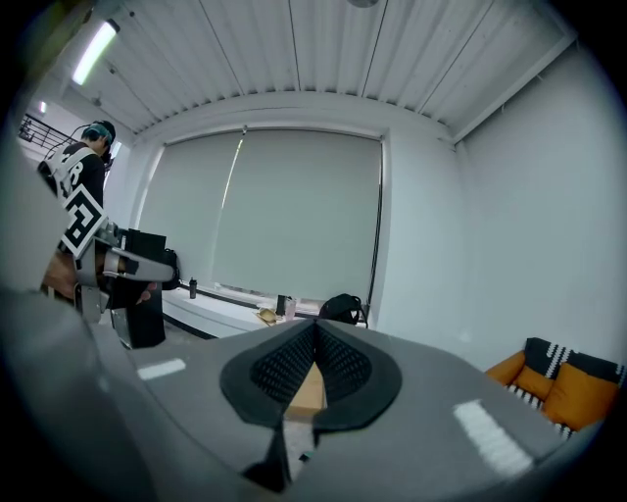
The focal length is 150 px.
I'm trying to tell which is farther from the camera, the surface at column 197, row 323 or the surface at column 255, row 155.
The surface at column 255, row 155.
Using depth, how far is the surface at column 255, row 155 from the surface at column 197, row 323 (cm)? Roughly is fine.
200 centimetres.
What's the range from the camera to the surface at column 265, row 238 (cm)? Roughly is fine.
146 centimetres.
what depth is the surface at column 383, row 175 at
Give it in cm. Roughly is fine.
145 centimetres.
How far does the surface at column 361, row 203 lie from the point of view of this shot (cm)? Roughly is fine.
147 centimetres.
